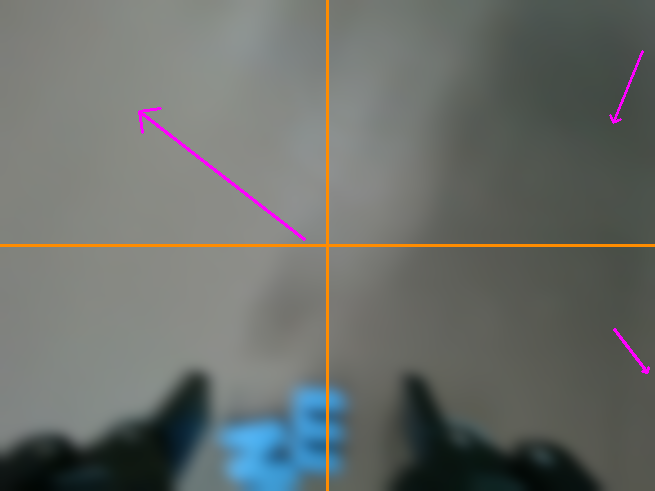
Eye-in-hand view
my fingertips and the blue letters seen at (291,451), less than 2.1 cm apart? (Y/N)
N.
